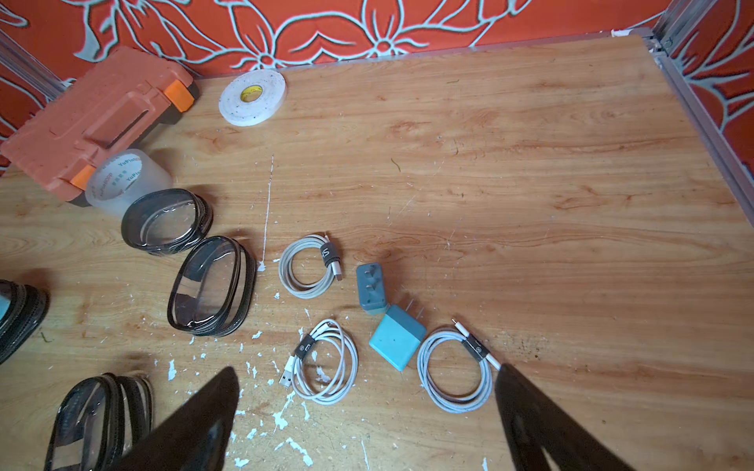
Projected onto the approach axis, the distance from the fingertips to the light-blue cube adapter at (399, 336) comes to 4.9 inches.
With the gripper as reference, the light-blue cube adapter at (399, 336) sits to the right.
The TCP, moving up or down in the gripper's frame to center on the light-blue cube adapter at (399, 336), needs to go 4.4 inches down.
